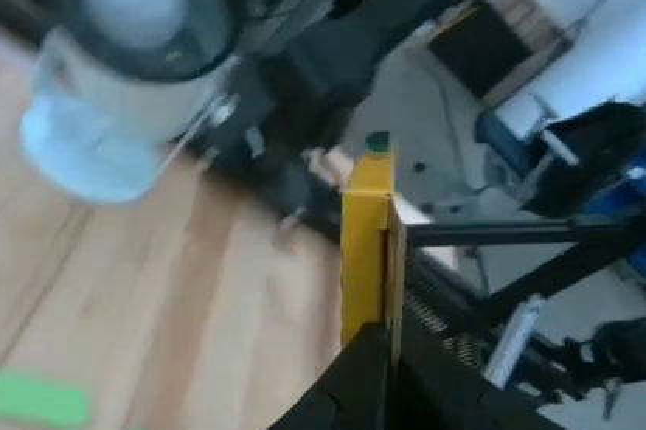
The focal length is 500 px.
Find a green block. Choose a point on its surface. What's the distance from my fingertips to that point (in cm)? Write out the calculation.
Where the fingertips would meet: at (389, 340), depth ≈ 11.0 cm
Green block: at (14, 396), depth ≈ 28.2 cm
Forward = object depth - fingertip depth = 28.2 - 11.0 = 17.2 cm
Right of the fingertips ≈ -19.6 cm
Down from the fingertips ≈ 6.2 cm
Straight-line distance = √(forward² + right² + down²) = √(17.2² + (-19.6)² + 6.2²) = 26.8 cm
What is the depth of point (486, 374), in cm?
63.3
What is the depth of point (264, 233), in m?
0.508
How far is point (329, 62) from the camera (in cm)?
42.9
